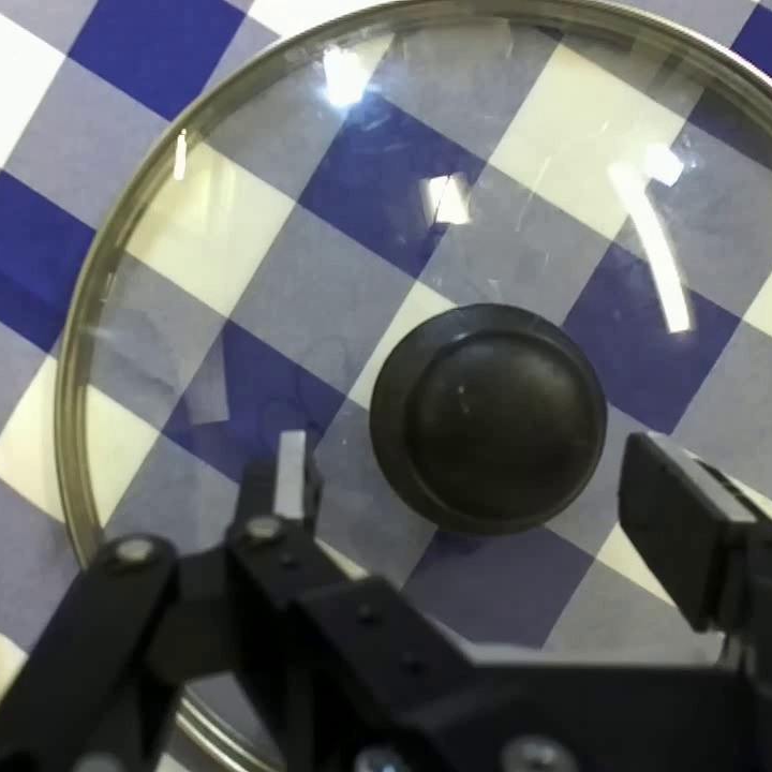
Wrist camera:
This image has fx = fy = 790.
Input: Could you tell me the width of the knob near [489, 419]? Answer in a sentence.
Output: It's about 6 cm across.
